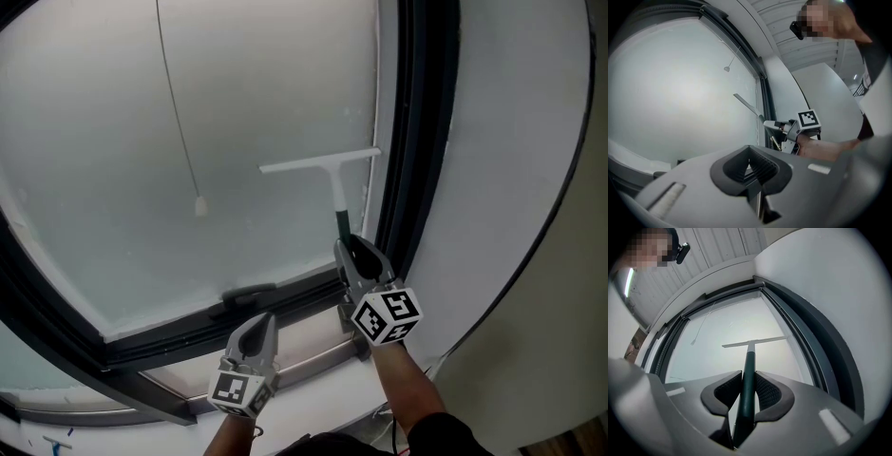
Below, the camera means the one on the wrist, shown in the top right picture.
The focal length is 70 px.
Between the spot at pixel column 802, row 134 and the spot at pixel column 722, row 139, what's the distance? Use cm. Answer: 24.4
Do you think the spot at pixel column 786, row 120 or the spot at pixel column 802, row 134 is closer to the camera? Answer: spot at pixel column 802, row 134
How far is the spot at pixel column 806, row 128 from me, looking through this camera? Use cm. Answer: 14.3
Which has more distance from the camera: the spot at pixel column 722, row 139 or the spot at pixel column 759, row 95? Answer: spot at pixel column 759, row 95
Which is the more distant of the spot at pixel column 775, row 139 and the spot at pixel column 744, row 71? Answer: spot at pixel column 744, row 71
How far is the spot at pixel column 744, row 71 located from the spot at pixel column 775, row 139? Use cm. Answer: 52.4
